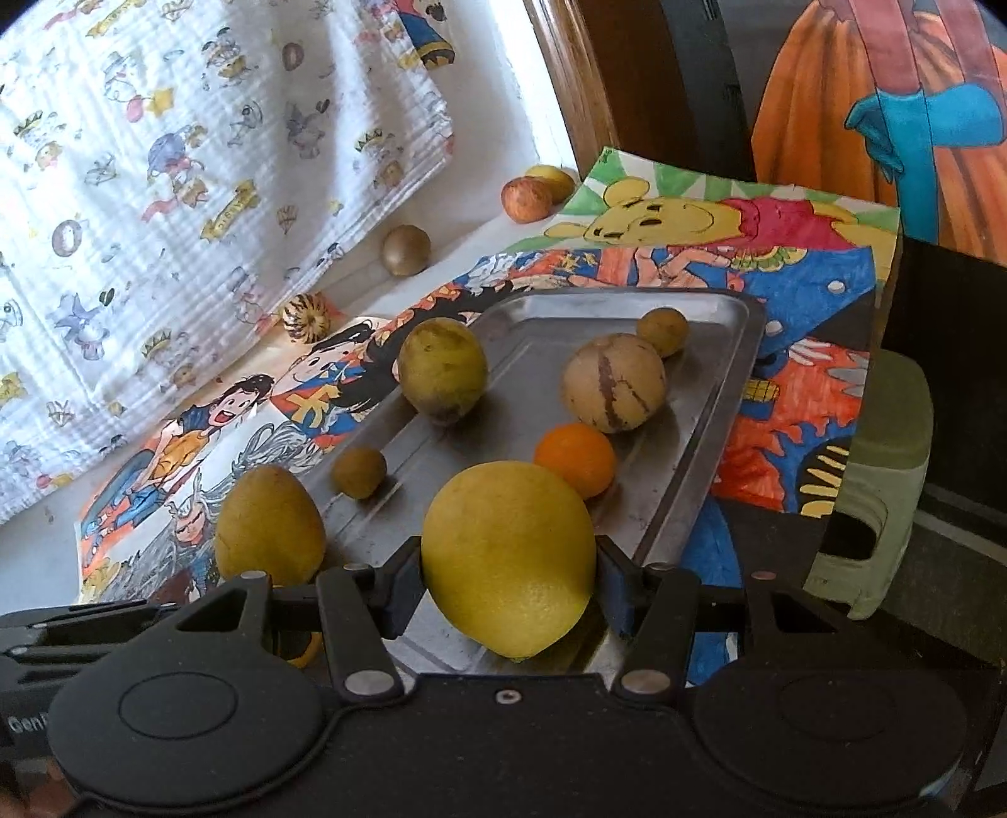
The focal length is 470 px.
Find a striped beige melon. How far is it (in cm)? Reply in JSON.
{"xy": [612, 382], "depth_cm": 19.7}
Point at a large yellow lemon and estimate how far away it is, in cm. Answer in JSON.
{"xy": [508, 557], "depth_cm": 10.8}
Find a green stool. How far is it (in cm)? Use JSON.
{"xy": [881, 479], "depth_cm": 44.9}
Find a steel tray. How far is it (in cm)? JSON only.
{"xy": [711, 403], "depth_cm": 20.5}
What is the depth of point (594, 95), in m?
0.474
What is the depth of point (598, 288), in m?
0.312
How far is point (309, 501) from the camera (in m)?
0.205
